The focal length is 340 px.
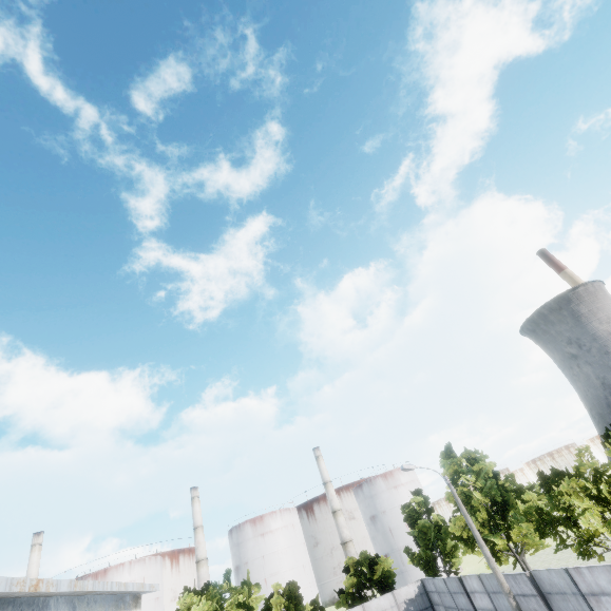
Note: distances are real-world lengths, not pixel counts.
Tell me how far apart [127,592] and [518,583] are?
786 inches

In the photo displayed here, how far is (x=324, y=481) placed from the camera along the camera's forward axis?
62.9m

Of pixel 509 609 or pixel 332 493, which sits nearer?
pixel 509 609

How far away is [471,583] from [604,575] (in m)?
12.3

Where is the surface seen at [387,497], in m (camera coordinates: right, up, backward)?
(14.76, -35.85, -61.47)

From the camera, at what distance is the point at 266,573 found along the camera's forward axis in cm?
5285

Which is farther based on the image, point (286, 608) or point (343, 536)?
point (343, 536)

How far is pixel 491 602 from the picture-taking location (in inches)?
833

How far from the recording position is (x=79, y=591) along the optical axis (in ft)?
21.4

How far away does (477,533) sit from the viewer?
19.3m

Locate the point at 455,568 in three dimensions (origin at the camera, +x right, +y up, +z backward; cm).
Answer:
(1356, -2444, -3098)

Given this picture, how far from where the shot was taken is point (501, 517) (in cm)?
2234

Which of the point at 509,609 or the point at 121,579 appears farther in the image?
the point at 121,579

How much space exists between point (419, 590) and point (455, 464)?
1404 cm

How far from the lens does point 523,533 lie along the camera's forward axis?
22.1 metres

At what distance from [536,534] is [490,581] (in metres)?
4.17

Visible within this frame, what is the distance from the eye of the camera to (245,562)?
2146 inches

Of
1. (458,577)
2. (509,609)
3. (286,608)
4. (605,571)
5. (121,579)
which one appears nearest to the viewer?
(605,571)

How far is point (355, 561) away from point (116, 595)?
1293 inches

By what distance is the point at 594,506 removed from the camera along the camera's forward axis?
685 inches

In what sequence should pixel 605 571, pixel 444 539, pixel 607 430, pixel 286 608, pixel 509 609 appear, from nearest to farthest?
pixel 605 571
pixel 607 430
pixel 509 609
pixel 286 608
pixel 444 539

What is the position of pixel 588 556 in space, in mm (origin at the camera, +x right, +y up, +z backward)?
(14334, -13055, -17525)

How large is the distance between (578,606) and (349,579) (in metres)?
23.1
